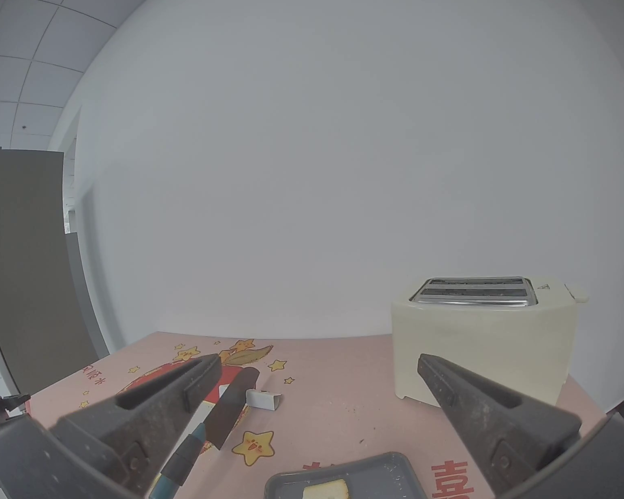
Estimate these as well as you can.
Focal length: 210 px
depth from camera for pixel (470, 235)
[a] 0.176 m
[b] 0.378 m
b

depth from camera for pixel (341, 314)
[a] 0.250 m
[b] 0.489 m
b

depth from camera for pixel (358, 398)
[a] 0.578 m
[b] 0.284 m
b

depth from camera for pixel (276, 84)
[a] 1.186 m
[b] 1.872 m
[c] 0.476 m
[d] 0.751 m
c

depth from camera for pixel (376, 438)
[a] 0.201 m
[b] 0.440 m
a

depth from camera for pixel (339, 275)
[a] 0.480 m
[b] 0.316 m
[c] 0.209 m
a

